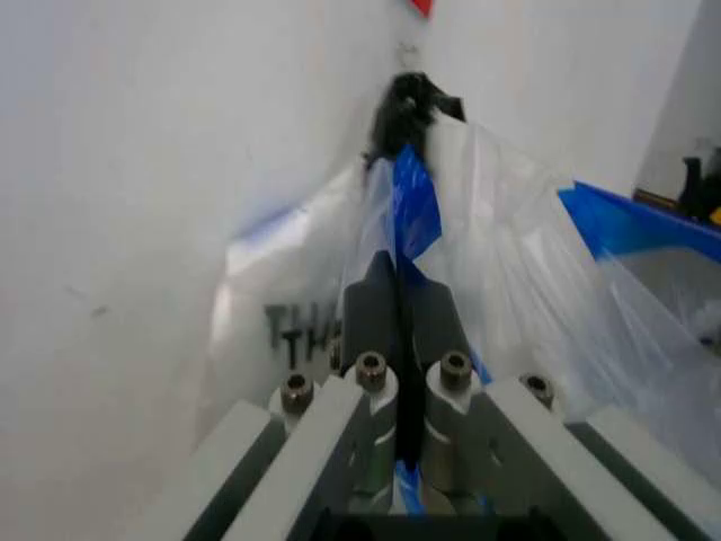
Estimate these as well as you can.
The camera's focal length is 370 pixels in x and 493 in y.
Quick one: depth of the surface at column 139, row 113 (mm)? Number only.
256
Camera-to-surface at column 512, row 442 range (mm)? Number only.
67
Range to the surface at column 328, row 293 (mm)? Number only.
331
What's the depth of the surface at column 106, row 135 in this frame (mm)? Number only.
250
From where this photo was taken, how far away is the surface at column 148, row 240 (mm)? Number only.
284
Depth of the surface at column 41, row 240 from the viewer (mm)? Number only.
251
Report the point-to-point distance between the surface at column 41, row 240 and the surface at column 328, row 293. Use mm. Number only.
211
